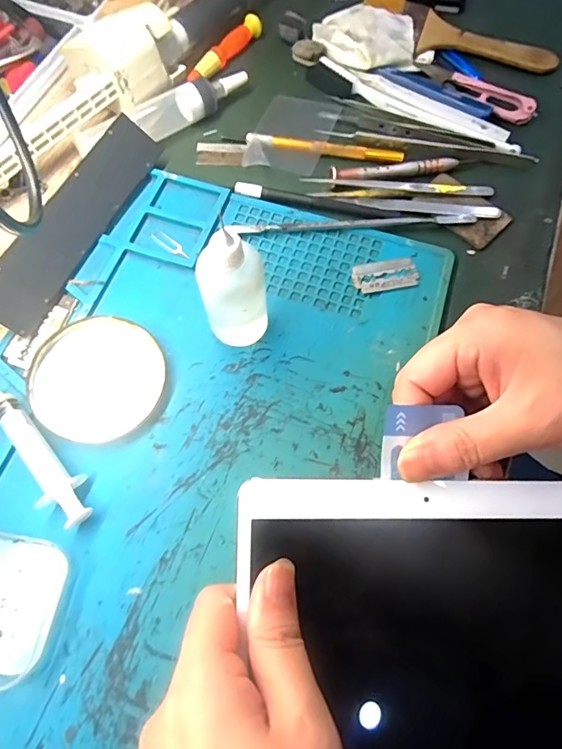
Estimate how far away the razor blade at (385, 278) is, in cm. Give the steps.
Opposite edges: (352, 281), (417, 271)
Actual span ≈ 4.3 cm
Apparent span = √((417 − 352)² + (281 − 271)²) = 66 px
Focal length ≈ 460 px
Distance from the camera = focal length × actual span ÷ apparent span = 460 × 4.3 ÷ 66 = 30.0 cm
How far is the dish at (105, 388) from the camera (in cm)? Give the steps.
Opposite edges: (26, 380), (166, 380)
Actual span ≈ 8.1 cm
Apparent span = 166 − 26 = 140 px
Distance from the camera = focal length × actual span ÷ apparent span = 460 × 8.1 ÷ 140 = 26.6 cm
